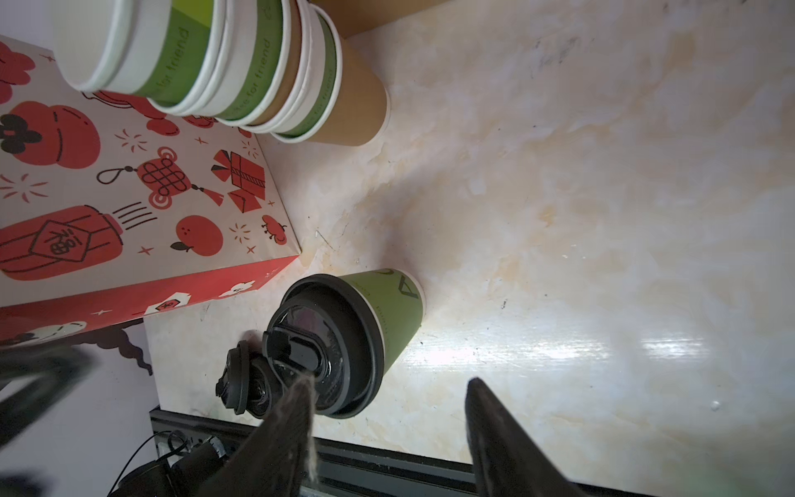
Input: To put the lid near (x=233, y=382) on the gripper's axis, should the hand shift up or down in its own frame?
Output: down
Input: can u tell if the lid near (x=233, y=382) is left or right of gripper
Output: left
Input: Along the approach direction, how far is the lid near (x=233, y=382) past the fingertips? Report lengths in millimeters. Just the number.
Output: 184
